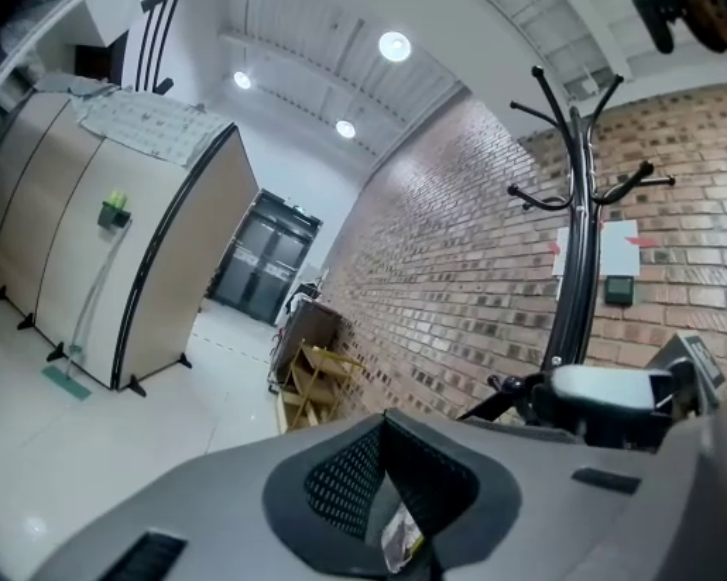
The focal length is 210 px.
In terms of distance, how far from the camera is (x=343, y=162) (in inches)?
204.55

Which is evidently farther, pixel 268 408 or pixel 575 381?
pixel 268 408

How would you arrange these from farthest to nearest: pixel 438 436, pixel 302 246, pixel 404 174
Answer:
1. pixel 302 246
2. pixel 404 174
3. pixel 438 436

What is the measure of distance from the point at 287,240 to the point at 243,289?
1486 millimetres

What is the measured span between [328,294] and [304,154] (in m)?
3.876

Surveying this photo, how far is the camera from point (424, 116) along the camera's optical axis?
3.497 m

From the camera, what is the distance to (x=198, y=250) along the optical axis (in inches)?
51.03

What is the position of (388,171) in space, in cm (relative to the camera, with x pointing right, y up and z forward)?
(43.9, 221.5, 369.2)

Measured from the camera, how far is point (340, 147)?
5.133 metres

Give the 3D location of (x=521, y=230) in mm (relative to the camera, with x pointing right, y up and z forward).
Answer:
(667, 272, 765)

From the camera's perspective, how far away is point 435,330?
0.973m

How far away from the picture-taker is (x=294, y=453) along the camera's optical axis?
6.4cm

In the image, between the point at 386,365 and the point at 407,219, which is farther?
the point at 407,219

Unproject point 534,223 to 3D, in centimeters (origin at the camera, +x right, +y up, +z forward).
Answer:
(69.9, 29.6, 71.7)

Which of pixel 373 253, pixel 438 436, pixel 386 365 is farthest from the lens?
pixel 373 253

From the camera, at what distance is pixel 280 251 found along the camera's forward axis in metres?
4.769

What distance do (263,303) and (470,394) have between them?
4.785m

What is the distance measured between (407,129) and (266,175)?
3250mm

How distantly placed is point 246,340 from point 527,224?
355.1 cm

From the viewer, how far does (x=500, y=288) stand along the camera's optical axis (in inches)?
29.56

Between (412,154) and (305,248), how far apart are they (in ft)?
10.254

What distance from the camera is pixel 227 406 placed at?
135.5 cm

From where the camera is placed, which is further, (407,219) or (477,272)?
(407,219)
